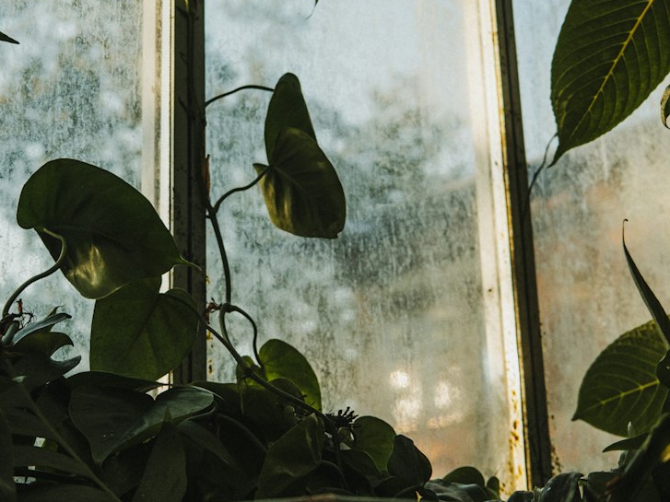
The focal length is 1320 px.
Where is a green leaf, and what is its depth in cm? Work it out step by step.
Location: (96, 226)
Edge pixels: (28, 179), (165, 273)
Size in the image = √((165 − 28)² + (273 − 179)²) = 166 px
True size ≈ 17.0 cm
Depth = focal length × true size / size in the image = 1320 × 17.0 / 166 = 135.2 cm
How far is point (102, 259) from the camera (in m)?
1.348
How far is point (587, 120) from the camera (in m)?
1.364
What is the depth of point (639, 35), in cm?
135.2
